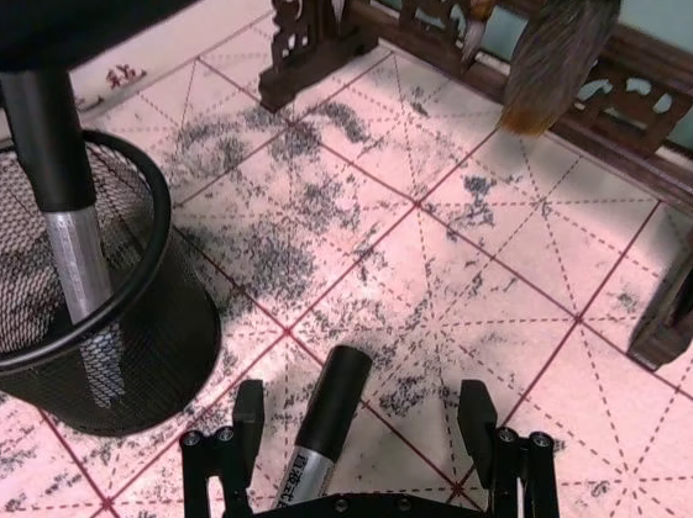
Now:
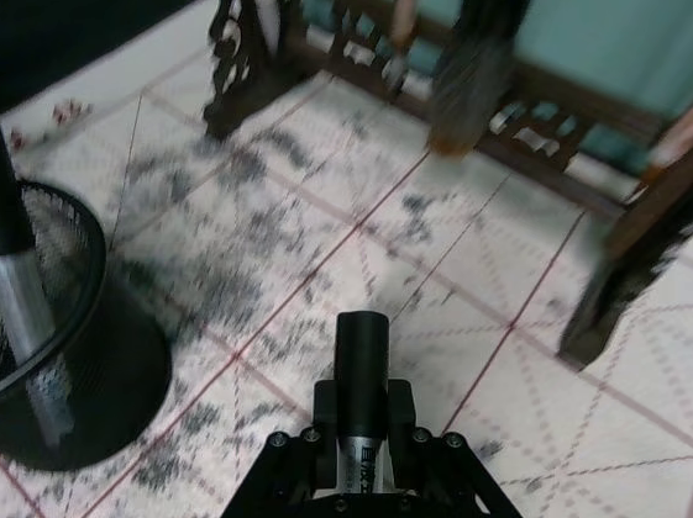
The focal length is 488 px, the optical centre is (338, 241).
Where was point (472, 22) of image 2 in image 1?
out of view
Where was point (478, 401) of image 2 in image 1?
[542, 394]
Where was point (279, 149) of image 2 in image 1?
[335, 122]
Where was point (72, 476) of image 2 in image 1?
[118, 441]
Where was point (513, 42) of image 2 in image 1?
[618, 5]
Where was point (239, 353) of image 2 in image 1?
[289, 328]
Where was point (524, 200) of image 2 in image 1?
[594, 187]
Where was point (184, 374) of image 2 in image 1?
[233, 346]
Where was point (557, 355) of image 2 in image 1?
[628, 353]
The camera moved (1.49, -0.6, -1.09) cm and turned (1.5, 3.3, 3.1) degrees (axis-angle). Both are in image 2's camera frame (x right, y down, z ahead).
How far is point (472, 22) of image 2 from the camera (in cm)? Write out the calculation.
Same point in image 1: out of view, so can't triangulate
Depth ≈ 17.9 cm
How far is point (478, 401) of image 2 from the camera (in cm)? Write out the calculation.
Same point in image 1: (542, 394)
Lens distortion: small
Without the rotation = (542, 394) rotated by (-1.5, -3.3, -3.1) degrees = (519, 394)
Disparity in x = 519 - 478 = 41 px
Pixels from centre = 519 - 338 = 181 px
Depth = (focal length * move right - pixels from centre * move ahead) / disparity = (488 * 1.49 - 181 * (-1.09)) / 41 = (727.12 - (-197.29)) / 41 = 924.41 / 41 = 22.5 cm
